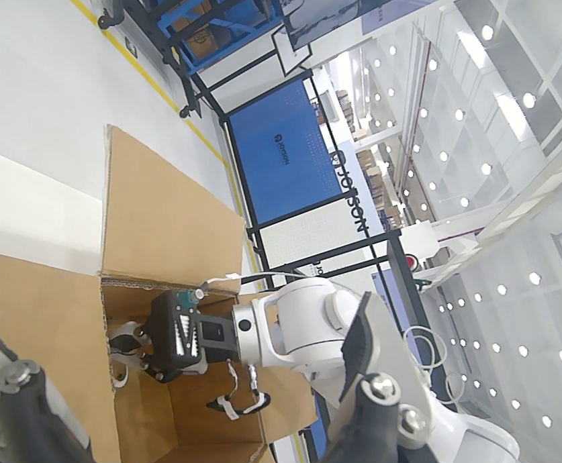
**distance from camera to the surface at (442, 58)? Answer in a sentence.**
Along the camera's viewing axis, the surface at (442, 58) is 4.58 m out.

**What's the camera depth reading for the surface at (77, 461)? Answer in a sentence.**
The distance from the camera to the surface at (77, 461) comes out to 0.05 m.

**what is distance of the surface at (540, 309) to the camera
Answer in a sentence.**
The range from the camera to the surface at (540, 309) is 4.49 m.

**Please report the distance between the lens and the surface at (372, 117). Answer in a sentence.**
Relative to the camera, the surface at (372, 117) sits at a depth of 5.28 m.

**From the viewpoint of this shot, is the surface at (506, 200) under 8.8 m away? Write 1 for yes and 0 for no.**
1

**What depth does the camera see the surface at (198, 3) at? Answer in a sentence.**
The distance from the camera to the surface at (198, 3) comes out to 2.60 m.

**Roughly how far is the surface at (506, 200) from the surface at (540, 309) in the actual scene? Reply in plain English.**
Straight-line distance, the surface at (506, 200) to the surface at (540, 309): 1.44 m.

